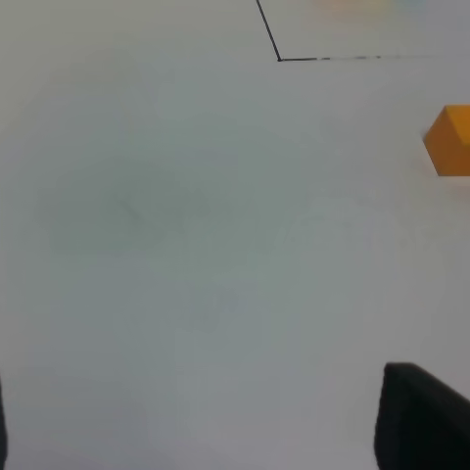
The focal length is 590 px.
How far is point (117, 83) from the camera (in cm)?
47.9
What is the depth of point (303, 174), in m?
0.436
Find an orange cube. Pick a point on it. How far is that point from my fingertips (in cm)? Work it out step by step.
Where the fingertips would meet: pixel (196, 383), depth ≈ 12.4 cm
Orange cube: pixel (459, 143), depth ≈ 43.3 cm
Forward = object depth - fingertip depth = 43.3 - 12.4 = 30.9 cm
Right of the fingertips ≈ 19.8 cm
Down from the fingertips ≈ -9.9 cm
Straight-line distance = sqrt(forward^2 + right^2 + down^2) = sqrt(30.9^2 + 19.8^2 + (-9.9)^2) = 38.0 cm
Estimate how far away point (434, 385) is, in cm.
10.9
